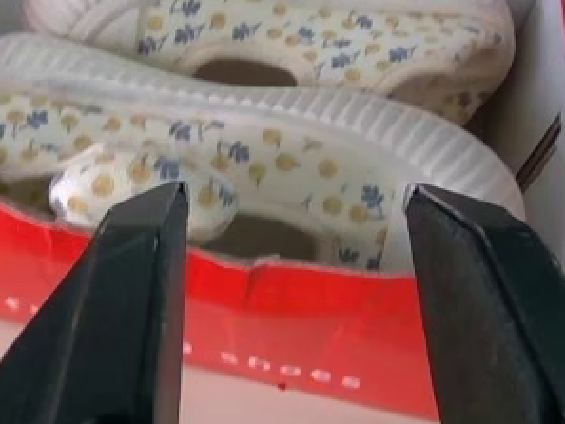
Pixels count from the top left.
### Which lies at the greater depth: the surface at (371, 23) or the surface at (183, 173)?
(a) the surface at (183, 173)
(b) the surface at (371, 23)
(b) the surface at (371, 23)

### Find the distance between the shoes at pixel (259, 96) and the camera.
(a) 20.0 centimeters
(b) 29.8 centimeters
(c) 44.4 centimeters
(a) 20.0 centimeters

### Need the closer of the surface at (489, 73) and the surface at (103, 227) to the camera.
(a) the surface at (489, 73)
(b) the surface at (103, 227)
(b) the surface at (103, 227)

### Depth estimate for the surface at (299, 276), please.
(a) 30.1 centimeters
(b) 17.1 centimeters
(b) 17.1 centimeters

